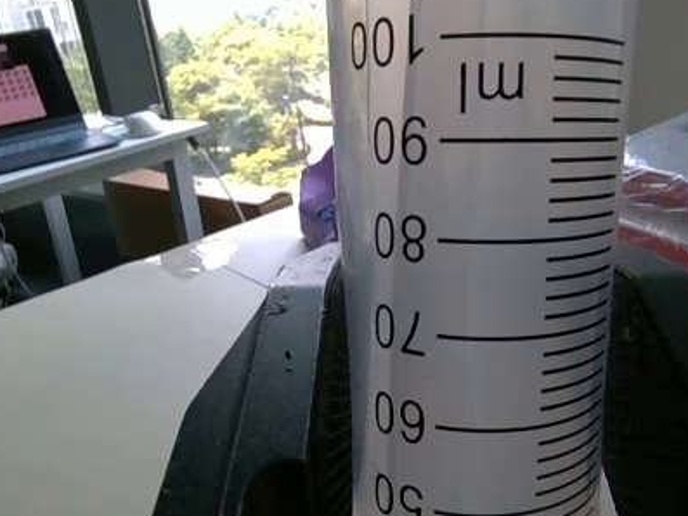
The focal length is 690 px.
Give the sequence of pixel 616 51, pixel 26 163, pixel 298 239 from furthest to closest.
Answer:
pixel 26 163
pixel 298 239
pixel 616 51

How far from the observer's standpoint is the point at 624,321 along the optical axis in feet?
0.256

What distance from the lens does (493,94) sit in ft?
0.208

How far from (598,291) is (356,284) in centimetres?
2.7

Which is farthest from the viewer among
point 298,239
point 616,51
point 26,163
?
point 26,163

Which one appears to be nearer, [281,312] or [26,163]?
[281,312]

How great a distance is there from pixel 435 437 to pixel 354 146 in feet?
0.107

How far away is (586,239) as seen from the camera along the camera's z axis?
6.9 cm

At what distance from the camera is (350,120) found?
73mm

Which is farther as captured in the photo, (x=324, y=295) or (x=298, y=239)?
(x=298, y=239)

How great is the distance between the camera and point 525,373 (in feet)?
0.233

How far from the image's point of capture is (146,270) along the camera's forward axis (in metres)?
0.574

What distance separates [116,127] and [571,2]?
1228mm

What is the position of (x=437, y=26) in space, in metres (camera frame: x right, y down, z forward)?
(0.009, -0.022, 0.064)

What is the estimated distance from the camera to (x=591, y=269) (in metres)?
0.071

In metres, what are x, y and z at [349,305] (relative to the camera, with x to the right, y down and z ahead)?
(0.001, 0.006, 0.081)

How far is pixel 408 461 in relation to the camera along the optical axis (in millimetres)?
76

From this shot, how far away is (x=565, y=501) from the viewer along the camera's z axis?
0.077 m

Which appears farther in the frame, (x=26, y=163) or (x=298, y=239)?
(x=26, y=163)

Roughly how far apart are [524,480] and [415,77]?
4.5 cm

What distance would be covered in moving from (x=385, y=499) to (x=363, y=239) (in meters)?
0.030

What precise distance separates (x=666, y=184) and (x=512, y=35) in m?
0.334

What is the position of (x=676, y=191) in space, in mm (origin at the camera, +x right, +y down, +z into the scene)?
(175, -35, 352)
